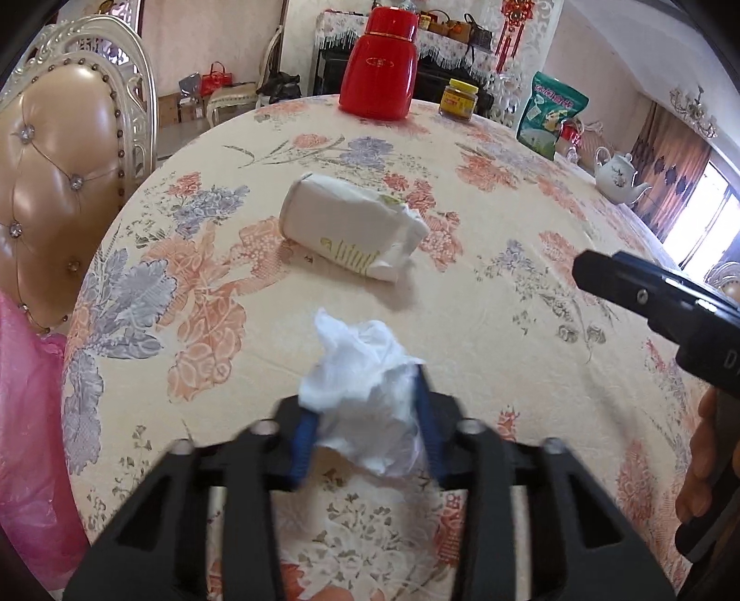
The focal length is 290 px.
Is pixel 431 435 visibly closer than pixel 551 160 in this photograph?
Yes

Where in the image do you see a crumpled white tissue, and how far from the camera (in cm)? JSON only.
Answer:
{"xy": [365, 370], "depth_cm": 9.9}

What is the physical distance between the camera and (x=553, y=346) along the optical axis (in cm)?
17.8

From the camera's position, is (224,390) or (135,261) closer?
(224,390)

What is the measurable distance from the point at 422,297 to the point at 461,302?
0.094 ft

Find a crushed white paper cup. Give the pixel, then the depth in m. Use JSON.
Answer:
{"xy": [351, 230], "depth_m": 0.164}

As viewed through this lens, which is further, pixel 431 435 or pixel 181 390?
pixel 181 390

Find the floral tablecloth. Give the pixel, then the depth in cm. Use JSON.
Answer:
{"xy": [508, 277], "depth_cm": 21.7}

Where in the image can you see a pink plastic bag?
(27,416)

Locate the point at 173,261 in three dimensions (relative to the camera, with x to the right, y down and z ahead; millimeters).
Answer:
(-135, -30, 163)

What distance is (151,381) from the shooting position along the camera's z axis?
11.2cm

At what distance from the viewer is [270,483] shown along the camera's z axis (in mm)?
64

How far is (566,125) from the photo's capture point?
243.7cm

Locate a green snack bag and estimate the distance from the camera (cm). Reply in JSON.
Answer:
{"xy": [550, 110], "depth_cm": 51.7}

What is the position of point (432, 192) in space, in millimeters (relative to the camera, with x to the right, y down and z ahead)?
(68, -120, 283)

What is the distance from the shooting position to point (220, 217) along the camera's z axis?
0.651ft

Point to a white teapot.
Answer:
[615, 175]

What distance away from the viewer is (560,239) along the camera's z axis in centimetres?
29.1

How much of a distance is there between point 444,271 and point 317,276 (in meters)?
0.092

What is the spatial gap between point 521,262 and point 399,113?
38.8 cm

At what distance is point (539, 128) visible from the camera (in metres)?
0.562

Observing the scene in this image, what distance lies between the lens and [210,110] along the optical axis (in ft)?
5.800

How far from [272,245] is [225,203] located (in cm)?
7.4
